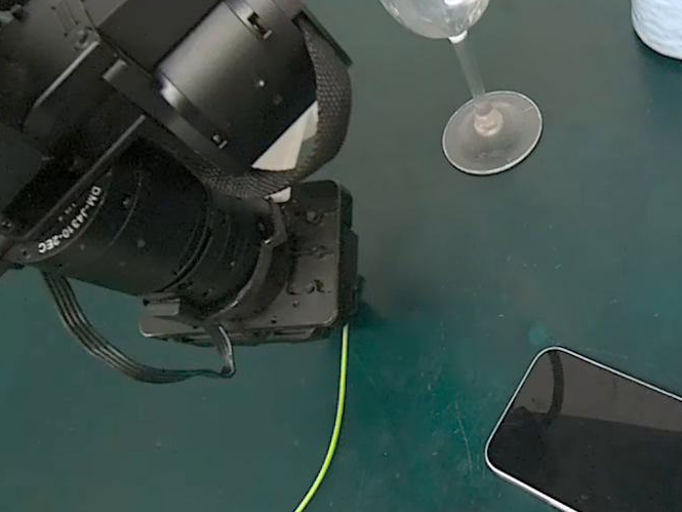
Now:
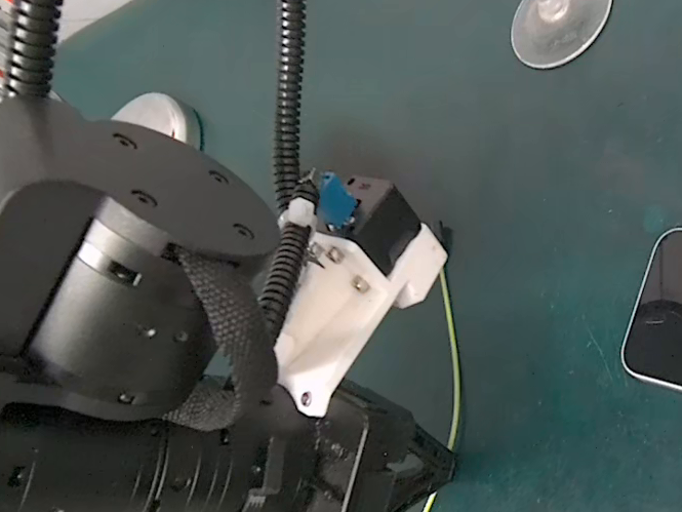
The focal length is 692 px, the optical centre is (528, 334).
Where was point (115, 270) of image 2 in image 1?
moved
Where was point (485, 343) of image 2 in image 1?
[356, 406]
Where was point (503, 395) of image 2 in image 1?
[362, 460]
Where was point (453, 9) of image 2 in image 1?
[394, 94]
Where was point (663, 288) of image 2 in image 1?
[533, 397]
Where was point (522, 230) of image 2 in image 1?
[415, 310]
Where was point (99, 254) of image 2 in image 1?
moved
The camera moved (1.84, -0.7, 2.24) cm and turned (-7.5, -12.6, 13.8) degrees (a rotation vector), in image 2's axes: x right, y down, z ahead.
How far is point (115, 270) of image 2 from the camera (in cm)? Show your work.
In image 1: it moved, so can't triangulate
Depth by eye ≈ 16.7 cm
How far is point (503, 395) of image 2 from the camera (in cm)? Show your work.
In image 1: (362, 460)
Lens distortion: small, but non-square pixels can throw off triangulation
Depth by eye ≈ 35.9 cm
